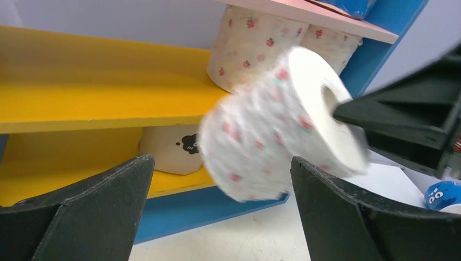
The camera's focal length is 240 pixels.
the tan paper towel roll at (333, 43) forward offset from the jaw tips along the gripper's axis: 22.5 cm
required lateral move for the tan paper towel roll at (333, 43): Right
